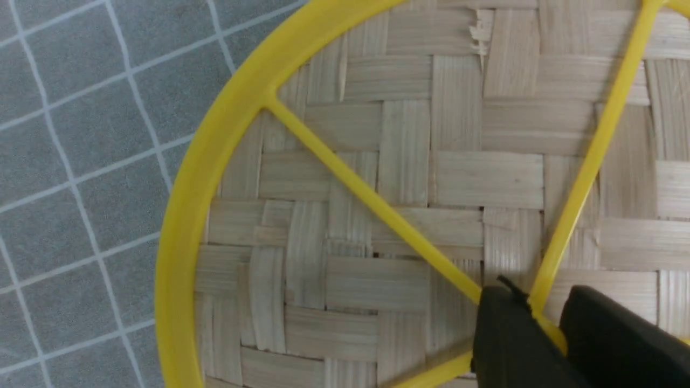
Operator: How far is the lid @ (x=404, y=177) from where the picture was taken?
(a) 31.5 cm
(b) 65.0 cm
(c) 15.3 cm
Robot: (c) 15.3 cm
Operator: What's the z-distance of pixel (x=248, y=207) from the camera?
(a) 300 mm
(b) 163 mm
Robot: (b) 163 mm
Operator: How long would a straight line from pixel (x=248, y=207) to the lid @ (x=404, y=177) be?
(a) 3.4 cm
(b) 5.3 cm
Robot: (b) 5.3 cm
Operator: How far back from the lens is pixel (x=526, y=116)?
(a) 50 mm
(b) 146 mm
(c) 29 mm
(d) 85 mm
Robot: (b) 146 mm
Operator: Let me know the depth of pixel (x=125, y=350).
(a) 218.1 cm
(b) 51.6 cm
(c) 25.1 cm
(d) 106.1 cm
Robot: (c) 25.1 cm
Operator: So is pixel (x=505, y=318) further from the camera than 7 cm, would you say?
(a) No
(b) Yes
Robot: (b) Yes
